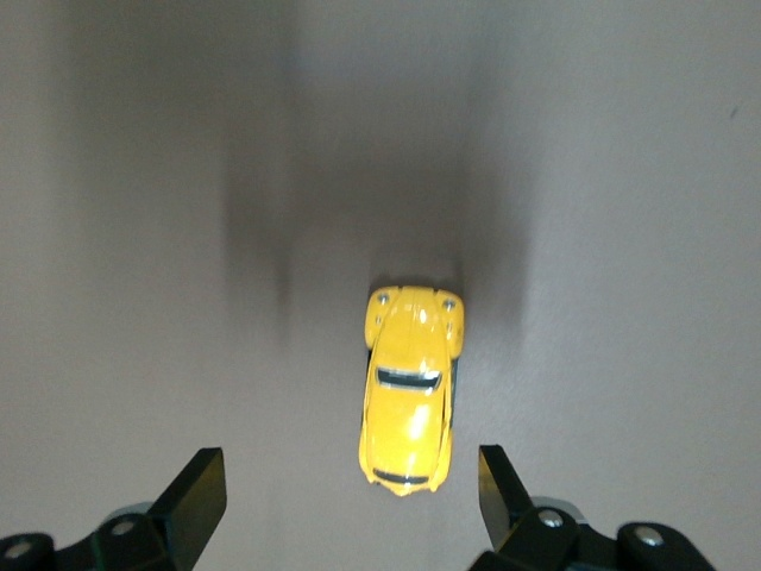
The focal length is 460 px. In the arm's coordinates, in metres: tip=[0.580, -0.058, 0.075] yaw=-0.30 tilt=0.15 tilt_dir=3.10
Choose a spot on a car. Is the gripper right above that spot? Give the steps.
Car: at (413, 321)
Where the gripper would land: (369, 413)
Offset right in the image: about 0.018 m
Offset up in the image: about 0.039 m
Image right, in the arm's axes = (cos(yaw), sin(yaw)) = (cos(-0.30), sin(-0.30)) = (0.955, -0.296)
Image up, in the arm's axes = (-sin(yaw), cos(yaw)) = (0.296, 0.955)
Move = offset right * image right + offset up * image up = 0.018 * (0.955, -0.296) + 0.039 * (0.296, 0.955) = (0.029, 0.032) m
Target = tip + move = (0.580, -0.058) + (0.029, 0.032) = (0.609, -0.026) m
Length of the move = sqrt(0.029^2 + 0.032^2) = 0.043 m
Lined up (within 0.02 m)? 0.043 >= 0.02, so no
